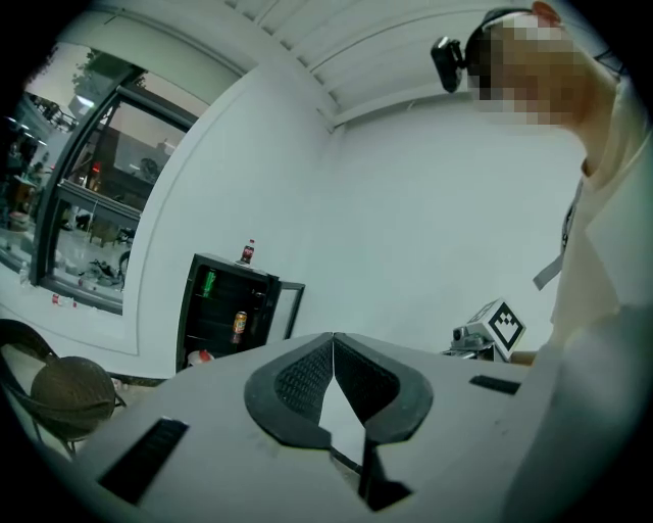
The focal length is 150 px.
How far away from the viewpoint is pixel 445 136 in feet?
2.636

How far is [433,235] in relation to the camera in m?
0.717

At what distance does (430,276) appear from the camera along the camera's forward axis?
67.5 cm

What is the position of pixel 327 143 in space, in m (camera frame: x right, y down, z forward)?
(-0.032, -1.229, 1.438)

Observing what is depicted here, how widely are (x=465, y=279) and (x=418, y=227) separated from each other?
1.176 ft

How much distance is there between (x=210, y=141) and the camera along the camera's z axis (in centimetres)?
70.5

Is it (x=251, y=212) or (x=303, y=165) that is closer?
(x=251, y=212)

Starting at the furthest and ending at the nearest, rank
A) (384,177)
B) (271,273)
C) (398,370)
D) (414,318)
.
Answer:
(271,273), (384,177), (414,318), (398,370)

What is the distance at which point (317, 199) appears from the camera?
4.175 feet

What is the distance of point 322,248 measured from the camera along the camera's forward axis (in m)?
1.091

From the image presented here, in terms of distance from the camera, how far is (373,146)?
113.4cm

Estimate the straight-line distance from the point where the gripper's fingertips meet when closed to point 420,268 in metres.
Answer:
0.746

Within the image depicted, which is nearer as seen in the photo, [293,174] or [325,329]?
[325,329]

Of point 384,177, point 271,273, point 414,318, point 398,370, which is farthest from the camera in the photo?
point 271,273

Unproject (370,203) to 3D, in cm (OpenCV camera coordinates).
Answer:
(27.2, -36.4, 98.5)

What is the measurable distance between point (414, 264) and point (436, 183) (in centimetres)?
52.7

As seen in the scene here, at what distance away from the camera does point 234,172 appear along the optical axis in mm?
866

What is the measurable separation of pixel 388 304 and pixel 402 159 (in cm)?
99.3

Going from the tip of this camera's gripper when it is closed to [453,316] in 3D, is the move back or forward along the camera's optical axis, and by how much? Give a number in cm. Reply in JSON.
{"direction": "forward", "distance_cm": 45.3}

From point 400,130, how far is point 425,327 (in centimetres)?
149.5

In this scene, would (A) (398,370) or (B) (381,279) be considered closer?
(A) (398,370)

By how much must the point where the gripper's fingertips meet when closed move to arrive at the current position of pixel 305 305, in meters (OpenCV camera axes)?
(-0.175, 0.273, 0.918)

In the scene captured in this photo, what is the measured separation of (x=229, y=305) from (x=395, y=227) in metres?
1.065

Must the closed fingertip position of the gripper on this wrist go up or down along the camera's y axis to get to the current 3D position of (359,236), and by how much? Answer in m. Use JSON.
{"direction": "up", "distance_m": 0.191}

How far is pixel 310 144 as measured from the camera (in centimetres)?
129.5

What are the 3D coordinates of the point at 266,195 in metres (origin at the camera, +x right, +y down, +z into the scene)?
(-0.472, -0.470, 1.067)

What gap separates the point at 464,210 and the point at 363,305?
754 mm
